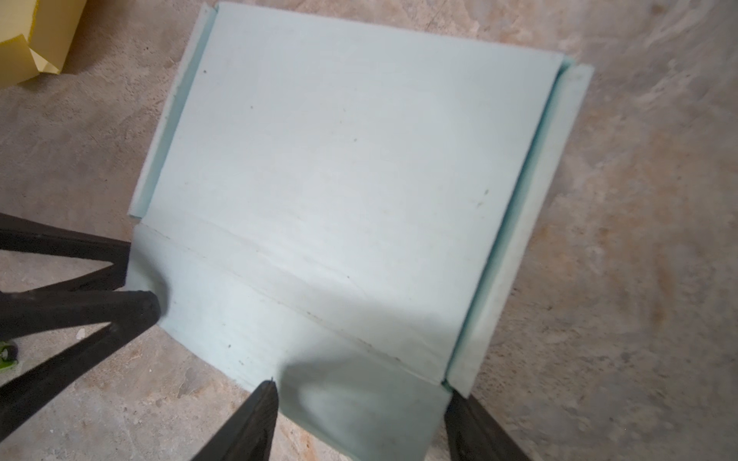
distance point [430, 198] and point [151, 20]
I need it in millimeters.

245mm

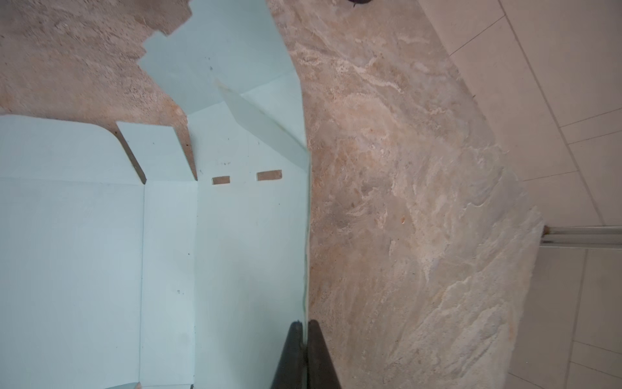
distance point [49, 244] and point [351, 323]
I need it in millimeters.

275mm

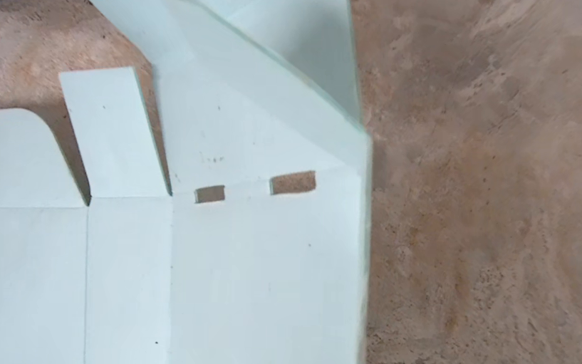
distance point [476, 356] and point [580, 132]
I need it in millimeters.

86mm

